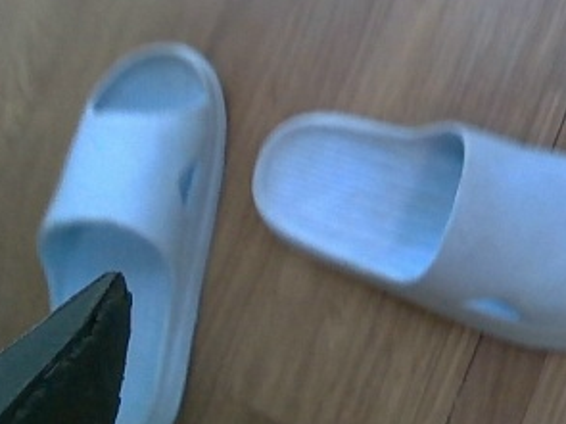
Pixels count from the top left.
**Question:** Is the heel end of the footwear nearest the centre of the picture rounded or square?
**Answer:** Rounded

**Question:** The spot at pixel (16,39) from the crosswise pale blue slide at (471,233), distance in mm?
**Answer:** 405 mm.

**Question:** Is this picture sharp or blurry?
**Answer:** Blurry

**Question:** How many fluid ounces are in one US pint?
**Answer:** There are 16 US fluid ounces in one US pint.

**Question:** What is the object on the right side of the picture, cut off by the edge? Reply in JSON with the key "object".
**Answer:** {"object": "slide sandal"}

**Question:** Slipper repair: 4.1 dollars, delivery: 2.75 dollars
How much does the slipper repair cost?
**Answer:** 4.1 dollars

